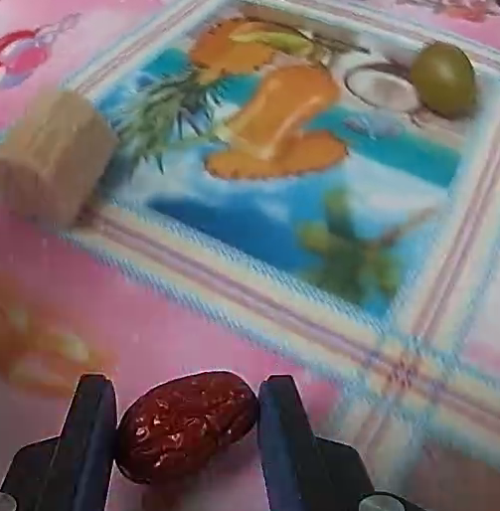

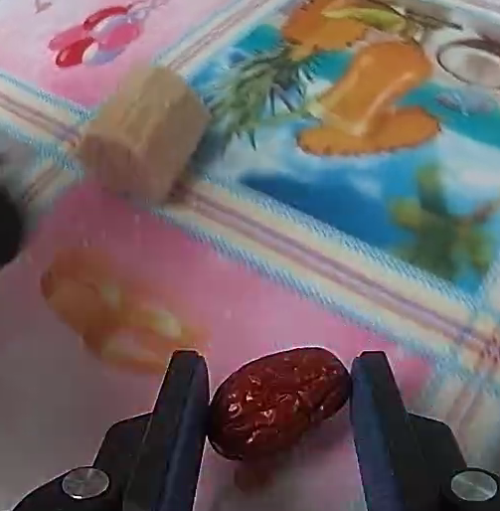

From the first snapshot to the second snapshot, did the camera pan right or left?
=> left
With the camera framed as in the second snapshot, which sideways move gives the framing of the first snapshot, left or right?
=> right
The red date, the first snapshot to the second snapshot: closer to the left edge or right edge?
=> right edge
